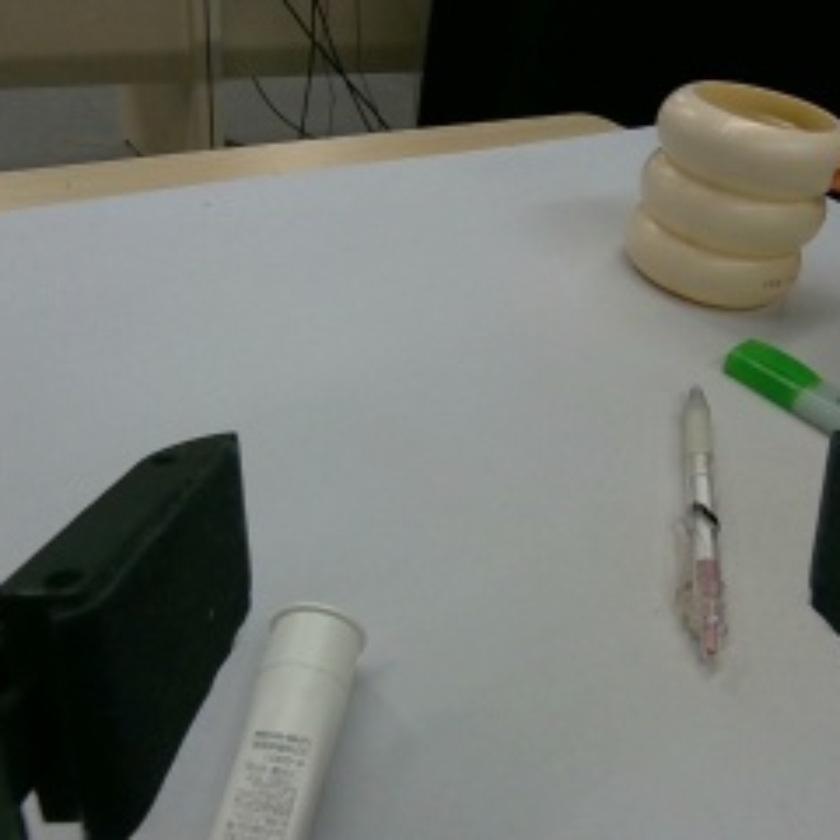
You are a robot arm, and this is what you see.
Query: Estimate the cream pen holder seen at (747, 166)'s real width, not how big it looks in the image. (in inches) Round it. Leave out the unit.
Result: 4
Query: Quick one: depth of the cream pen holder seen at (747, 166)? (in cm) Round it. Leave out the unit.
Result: 37
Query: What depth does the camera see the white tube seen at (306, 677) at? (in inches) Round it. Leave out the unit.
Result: 7
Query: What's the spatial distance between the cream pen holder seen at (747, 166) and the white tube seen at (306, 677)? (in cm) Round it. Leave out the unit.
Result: 31
